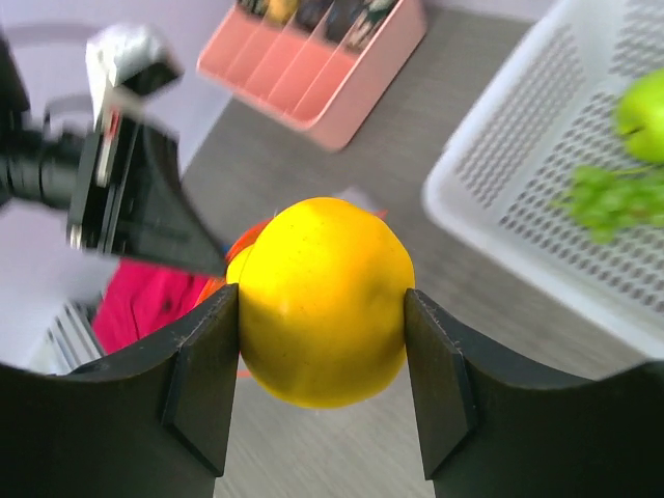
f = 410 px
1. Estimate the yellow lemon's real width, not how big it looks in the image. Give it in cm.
6.3cm
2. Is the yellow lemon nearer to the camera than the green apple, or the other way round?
the yellow lemon
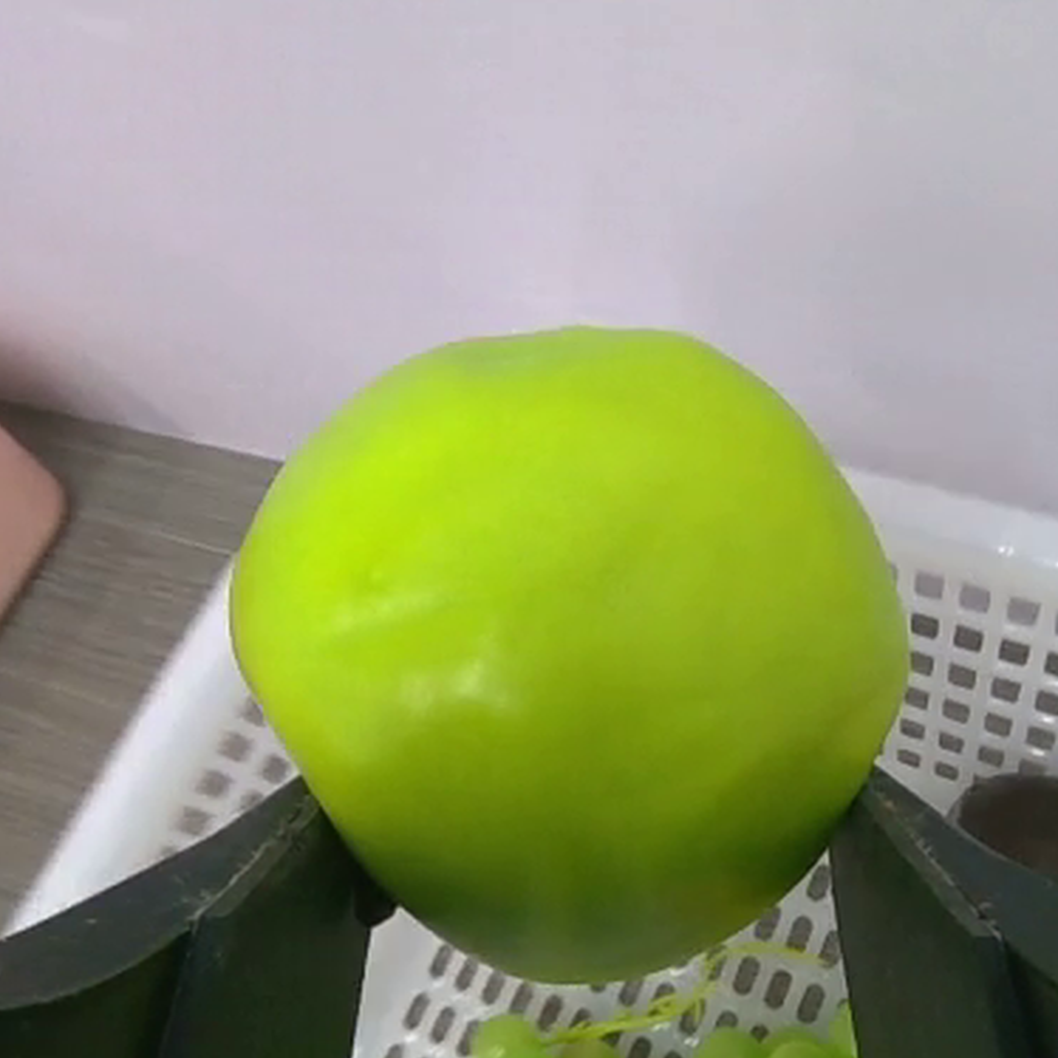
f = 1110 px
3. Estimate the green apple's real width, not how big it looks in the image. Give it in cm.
6.5cm
